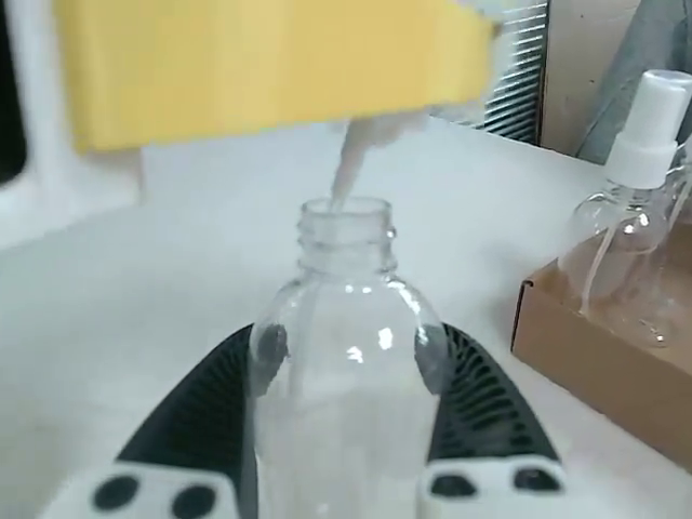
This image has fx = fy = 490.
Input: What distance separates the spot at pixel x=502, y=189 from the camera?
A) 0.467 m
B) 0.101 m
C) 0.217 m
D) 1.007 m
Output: A) 0.467 m
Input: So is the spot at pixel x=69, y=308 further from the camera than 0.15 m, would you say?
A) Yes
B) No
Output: A) Yes
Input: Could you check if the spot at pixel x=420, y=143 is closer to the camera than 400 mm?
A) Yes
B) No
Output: B) No
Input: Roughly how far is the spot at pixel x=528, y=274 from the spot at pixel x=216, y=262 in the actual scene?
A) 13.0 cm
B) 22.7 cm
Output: B) 22.7 cm
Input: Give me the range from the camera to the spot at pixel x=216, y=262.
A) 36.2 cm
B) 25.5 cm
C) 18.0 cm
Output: A) 36.2 cm
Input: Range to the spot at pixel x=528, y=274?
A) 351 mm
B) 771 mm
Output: A) 351 mm
